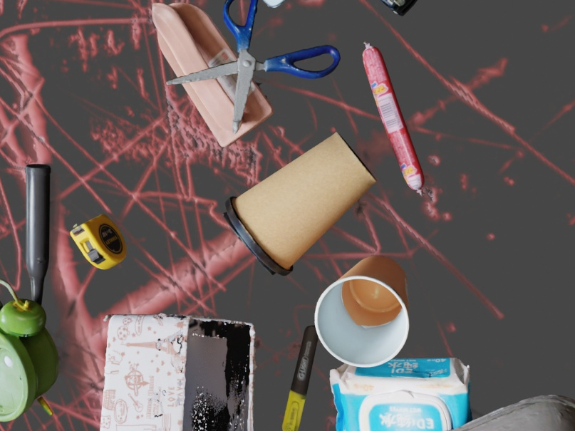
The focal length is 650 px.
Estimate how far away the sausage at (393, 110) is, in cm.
61.7
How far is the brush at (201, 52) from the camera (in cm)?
62.5
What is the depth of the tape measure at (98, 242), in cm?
68.8
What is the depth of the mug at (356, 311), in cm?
59.4
